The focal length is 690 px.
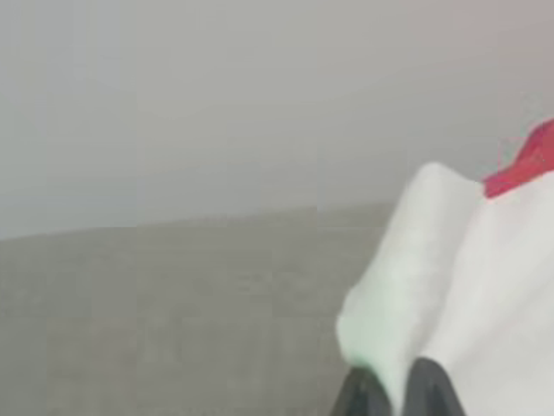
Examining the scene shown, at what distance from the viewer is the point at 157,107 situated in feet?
1.673

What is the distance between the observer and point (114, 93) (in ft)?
1.657

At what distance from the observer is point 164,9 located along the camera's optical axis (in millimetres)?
464

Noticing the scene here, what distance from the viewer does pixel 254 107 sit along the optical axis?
504 mm

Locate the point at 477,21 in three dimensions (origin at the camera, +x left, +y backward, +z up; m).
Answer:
(-0.131, -0.453, 0.123)

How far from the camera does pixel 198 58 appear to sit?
1.587 feet

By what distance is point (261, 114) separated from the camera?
0.508 metres

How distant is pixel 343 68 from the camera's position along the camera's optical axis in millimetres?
481

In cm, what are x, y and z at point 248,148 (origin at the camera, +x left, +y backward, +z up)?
(2.0, -52.5, 4.2)

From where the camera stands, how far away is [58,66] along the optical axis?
496mm

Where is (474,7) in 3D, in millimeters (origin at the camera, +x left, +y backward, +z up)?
(-127, -447, 130)

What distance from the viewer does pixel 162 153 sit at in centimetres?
53.2
